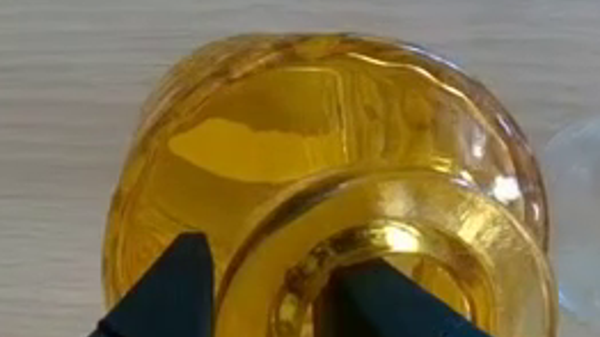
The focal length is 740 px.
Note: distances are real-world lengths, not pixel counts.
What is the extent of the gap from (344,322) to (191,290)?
0.056 feet

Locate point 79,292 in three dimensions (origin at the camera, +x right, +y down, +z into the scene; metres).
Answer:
(-0.062, 0.034, 0.203)

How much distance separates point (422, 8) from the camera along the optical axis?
0.218 metres

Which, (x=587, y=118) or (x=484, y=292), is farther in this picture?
(x=587, y=118)

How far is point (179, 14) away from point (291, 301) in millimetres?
133

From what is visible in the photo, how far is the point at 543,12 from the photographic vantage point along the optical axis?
221 millimetres

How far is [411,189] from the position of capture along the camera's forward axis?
0.334 feet

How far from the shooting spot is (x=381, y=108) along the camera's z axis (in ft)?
0.381

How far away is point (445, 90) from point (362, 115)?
1.5cm

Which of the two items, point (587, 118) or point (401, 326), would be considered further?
point (587, 118)

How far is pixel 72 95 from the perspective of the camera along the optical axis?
206 millimetres

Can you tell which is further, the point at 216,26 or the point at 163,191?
the point at 216,26

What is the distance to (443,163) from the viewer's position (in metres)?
0.117

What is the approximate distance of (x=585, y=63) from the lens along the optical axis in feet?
0.727

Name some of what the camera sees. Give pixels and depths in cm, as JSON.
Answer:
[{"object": "yellow patterned vase", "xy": [324, 264], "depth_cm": 9.6}]

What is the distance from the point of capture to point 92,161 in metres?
0.206

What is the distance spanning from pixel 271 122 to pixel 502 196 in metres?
0.037

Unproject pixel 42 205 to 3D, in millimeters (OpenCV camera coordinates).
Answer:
(-73, 10, 203)
